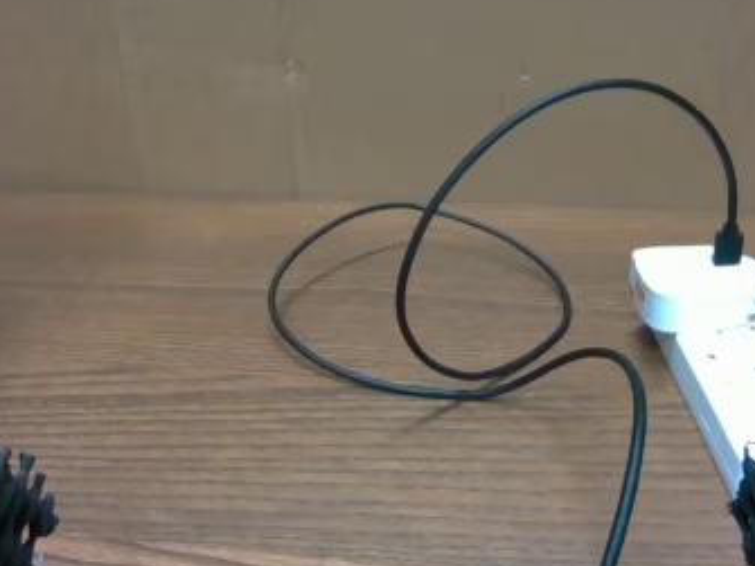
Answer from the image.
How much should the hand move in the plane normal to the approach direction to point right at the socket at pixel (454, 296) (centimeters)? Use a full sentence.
Move the gripper 3.3 cm to the right and 18.1 cm down.
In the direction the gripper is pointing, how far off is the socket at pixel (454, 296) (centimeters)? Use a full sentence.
Along where the gripper points, the separation between its tips and the socket at pixel (454, 296) is 36.2 cm.
